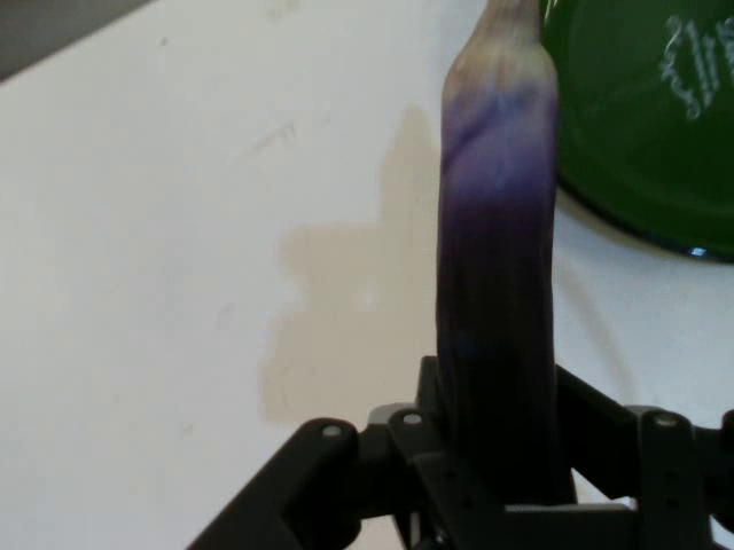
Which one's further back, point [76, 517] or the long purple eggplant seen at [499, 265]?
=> point [76, 517]
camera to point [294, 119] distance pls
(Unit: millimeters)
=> 370 mm
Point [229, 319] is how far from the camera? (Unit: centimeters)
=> 35.9 cm
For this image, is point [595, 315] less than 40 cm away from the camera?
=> yes
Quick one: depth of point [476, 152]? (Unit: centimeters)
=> 14.6 cm
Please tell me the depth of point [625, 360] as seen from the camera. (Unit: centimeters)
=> 32.4 cm
